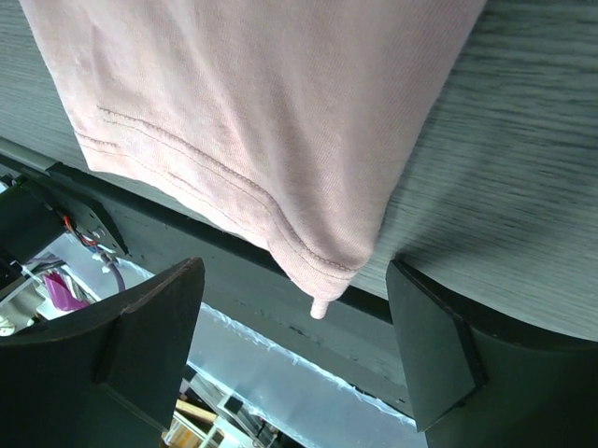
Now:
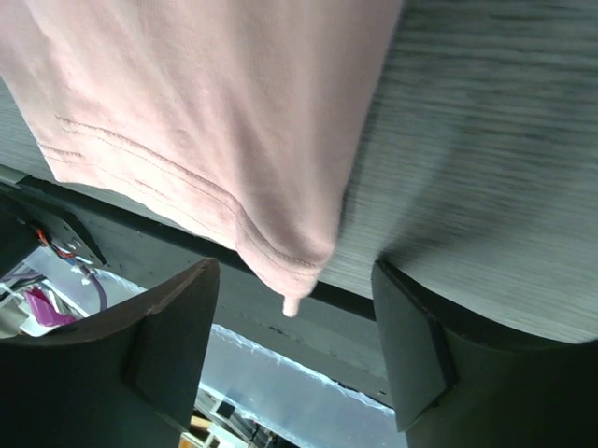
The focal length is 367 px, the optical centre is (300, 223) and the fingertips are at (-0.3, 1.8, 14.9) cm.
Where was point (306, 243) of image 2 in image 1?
[344, 246]
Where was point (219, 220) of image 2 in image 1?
[252, 218]
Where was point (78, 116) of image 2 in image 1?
[119, 106]
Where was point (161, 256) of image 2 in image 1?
[184, 249]
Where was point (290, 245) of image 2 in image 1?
[327, 247]
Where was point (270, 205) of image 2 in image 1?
[310, 206]
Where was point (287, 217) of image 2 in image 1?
[326, 220]
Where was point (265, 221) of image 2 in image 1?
[303, 222]
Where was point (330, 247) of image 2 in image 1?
[368, 252]
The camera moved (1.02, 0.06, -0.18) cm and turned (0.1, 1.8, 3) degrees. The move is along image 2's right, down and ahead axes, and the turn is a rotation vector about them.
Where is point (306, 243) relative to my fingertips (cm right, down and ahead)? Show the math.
Match in image 1: (344, 246)
Lens distortion: small
Without the rotation = (344, 246) rotated by (-0.1, -1.8, -3) degrees = (334, 245)
Disparity in x = 334 - 306 = 28 px
Pixels from centre = 334 - 300 = 34 px
Depth = (focal length · move right - pixels from centre · move ahead) / disparity = (367 · 1.02 - 34 · (-0.18)) / 28 = (374.34 - (-6.12)) / 28 = 380.46 / 28 = 13.6 cm
Right of the camera = (x - centre x) · depth / focal length = (306 - 300) · 13.6 / 367 = 0.2 cm
Down from the camera = (y - centre y) · depth / focal length = (243 - 223) · 13.6 / 367 = 0.7 cm
From the fingertips = (right, down, depth) - fingertips = (0.2, 0.7, 13.6) - (-0.3, 1.8, 14.9) = (0.5, -1.1, -1.3) cm
Between the fingers? maybe
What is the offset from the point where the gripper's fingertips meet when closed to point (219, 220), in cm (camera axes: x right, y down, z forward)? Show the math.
Match in image 1: (252, 218)
Lens distortion: small
Without the rotation = (252, 218) rotated by (-0.1, -1.8, -3) degrees = (240, 221)
Disparity in x = 240 - 219 = 21 px
Pixels from centre = 240 - 300 = -60 px
Depth = (focal length · move right - pixels from centre · move ahead) / disparity = (367 · 1.02 - (-60) · (-0.18)) / 21 = (374.34 - 10.8) / 21 = 363.54 / 21 = 17.3 cm
Right of the camera = (x - centre x) · depth / focal length = (219 - 300) · 17.3 / 367 = -3.8 cm
Down from the camera = (y - centre y) · depth / focal length = (220 - 223) · 17.3 / 367 = -0.1 cm
From the fingertips = (right, down, depth) - fingertips = (-3.8, -0.1, 17.3) - (-0.3, 1.8, 14.9) = (-3.5, -1.9, 2.4) cm
Between the fingers? no
